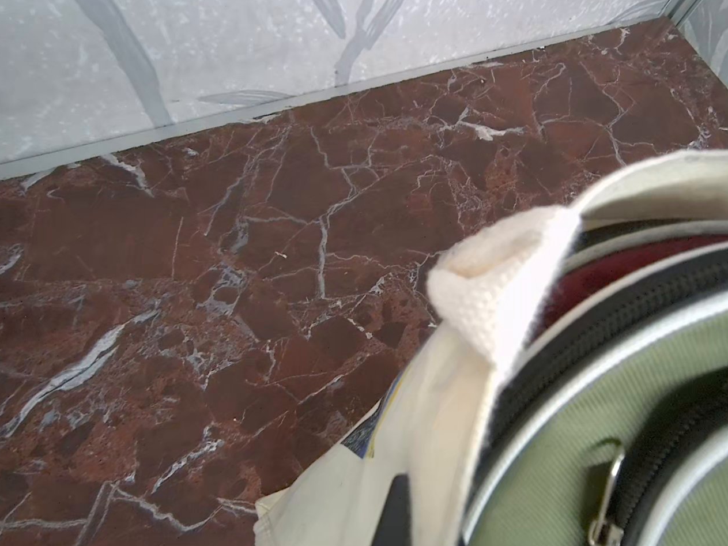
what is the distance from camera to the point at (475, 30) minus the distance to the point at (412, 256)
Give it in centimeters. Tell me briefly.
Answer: Approximately 10.9 cm.
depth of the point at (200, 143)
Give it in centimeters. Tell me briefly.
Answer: 42.9 cm or so.
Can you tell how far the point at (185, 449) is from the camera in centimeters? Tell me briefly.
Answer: It's 32.4 cm away.
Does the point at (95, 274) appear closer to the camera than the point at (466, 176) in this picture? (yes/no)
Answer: yes
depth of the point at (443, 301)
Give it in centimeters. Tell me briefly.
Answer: Estimated at 9.5 cm.
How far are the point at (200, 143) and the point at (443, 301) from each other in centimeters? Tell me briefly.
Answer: Roughly 40.3 cm in a straight line.
